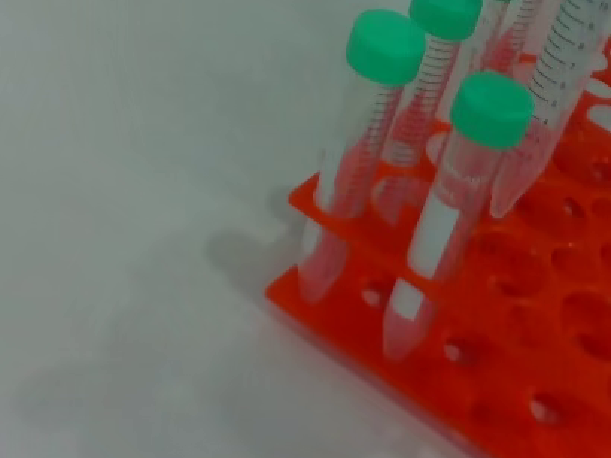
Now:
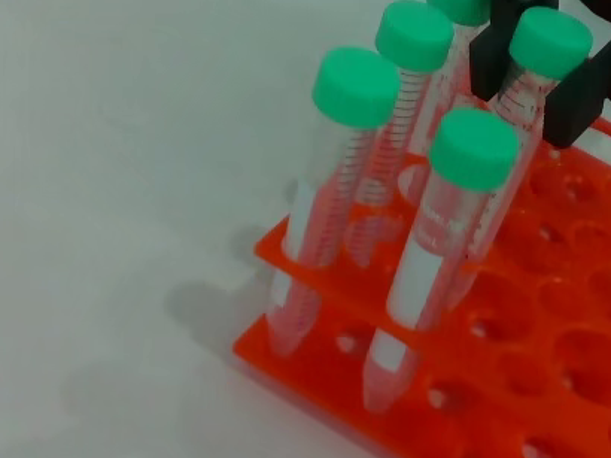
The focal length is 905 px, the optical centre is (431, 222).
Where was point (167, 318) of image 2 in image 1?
[205, 263]
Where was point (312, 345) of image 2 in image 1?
[337, 295]
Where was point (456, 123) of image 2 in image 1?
[479, 84]
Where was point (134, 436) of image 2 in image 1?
[170, 366]
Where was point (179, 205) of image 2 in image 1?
[221, 162]
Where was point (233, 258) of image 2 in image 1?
[268, 214]
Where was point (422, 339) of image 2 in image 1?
[439, 290]
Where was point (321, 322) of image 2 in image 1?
[347, 276]
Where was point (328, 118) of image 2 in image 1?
[359, 76]
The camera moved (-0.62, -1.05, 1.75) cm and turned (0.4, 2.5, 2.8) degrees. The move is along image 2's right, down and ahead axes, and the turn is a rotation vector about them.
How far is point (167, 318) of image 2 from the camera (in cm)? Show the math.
Same point in image 1: (205, 263)
Lens distortion: small
With the camera's turn undone = (205, 263) rotated by (-0.4, -2.5, -2.8) degrees = (165, 282)
Parallax in y = 282 - 318 = -36 px
Pixels from centre = 282 - 222 = 60 px
Depth = (focal length * move down - pixels from centre * move ahead) / parallax = (905 * (-1.05) - 60 * 1.75) / (-36) = (-950.25 - 105) / (-36) = -1055.25 / (-36) = 29.3 cm
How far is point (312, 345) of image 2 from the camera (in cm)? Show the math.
Same point in image 1: (337, 295)
Lens distortion: small
With the camera's turn undone = (337, 295) rotated by (-0.4, -2.5, -2.8) degrees = (301, 307)
Parallax in y = 307 - 345 = -38 px
Pixels from centre = 307 - 222 = 85 px
Depth = (focal length * move down - pixels from centre * move ahead) / parallax = (905 * (-1.05) - 85 * 1.75) / (-38) = (-950.25 - 148.75) / (-38) = -1099 / (-38) = 28.9 cm
